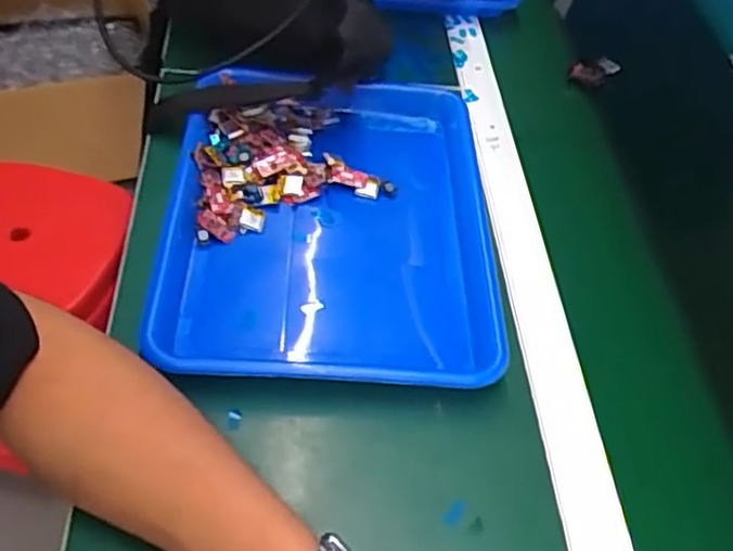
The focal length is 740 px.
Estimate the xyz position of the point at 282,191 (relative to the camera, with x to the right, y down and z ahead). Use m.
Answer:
(-0.069, -0.069, 0.600)

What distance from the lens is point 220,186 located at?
595 mm

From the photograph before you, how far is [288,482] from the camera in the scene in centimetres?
45.5

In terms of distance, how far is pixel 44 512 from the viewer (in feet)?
3.503

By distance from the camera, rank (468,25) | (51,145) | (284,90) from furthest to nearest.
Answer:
(51,145)
(468,25)
(284,90)

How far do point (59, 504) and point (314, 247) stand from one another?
28.90 inches

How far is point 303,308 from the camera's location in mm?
533

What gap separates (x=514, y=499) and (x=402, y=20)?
54.2 centimetres

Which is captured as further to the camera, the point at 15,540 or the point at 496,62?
the point at 15,540

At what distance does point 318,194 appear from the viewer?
0.607 meters

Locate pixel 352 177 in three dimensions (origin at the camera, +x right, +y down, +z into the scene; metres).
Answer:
(-0.011, -0.082, 0.616)

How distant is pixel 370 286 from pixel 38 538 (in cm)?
78.6

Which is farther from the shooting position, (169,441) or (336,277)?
(336,277)

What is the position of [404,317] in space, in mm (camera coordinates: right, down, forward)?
(28, 31, 541)

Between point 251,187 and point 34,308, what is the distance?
0.220 meters

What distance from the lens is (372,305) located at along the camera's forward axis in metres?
0.544

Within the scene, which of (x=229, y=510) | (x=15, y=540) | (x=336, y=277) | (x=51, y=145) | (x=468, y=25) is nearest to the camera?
(x=229, y=510)

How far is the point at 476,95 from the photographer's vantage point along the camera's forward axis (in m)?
0.726

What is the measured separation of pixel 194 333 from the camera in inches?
20.09

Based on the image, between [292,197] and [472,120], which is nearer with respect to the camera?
[292,197]

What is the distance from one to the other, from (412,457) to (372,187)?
0.243m

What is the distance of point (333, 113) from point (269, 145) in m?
0.080

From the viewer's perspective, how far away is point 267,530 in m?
0.374
